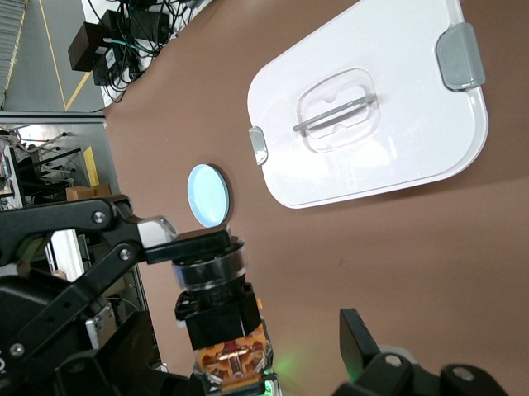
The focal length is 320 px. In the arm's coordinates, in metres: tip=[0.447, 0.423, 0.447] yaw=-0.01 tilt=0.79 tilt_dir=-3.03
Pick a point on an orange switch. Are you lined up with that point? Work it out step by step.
Orange switch: pixel (221, 318)
Spot straight below the gripper: (469, 193)
Gap right in the image: about 0.020 m, after correcting for the viewing angle (in raw pixels, the point is left of the landing spot)
Gap up in the image: about 0.020 m, after correcting for the viewing angle (in raw pixels, the point is below the landing spot)
Image right, in the arm's axes = (cos(yaw), sin(yaw)) = (cos(-0.01), sin(-0.01)) = (1.000, -0.010)
Image up, in the arm's axes = (-sin(yaw), cos(yaw)) = (0.010, 1.000)
Move = gap right * image right + gap up * image up = 0.020 * (1.000, -0.010) + 0.020 * (0.010, 1.000) = (0.020, 0.020) m
New position = tip + move = (0.447, 0.423) + (0.020, 0.020) = (0.467, 0.443) m
Distance to move = sqrt(0.020^2 + 0.020^2) = 0.028 m
Lined up (within 0.02 m)? 0.028 >= 0.02, so no
